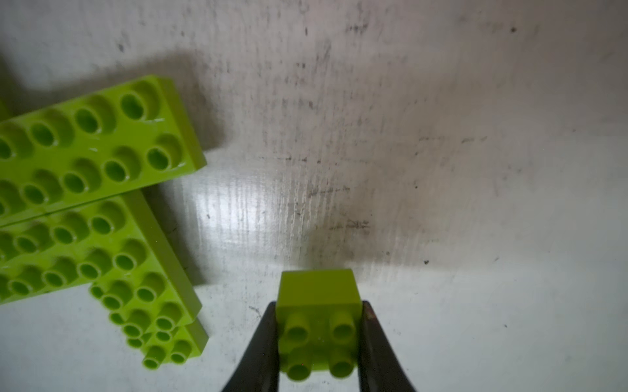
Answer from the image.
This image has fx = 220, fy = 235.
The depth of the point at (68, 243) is 8.6cm.
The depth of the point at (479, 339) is 14.5cm.
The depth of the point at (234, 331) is 13.5cm.
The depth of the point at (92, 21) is 8.4cm.
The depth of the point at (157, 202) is 10.7cm.
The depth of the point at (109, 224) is 8.8cm.
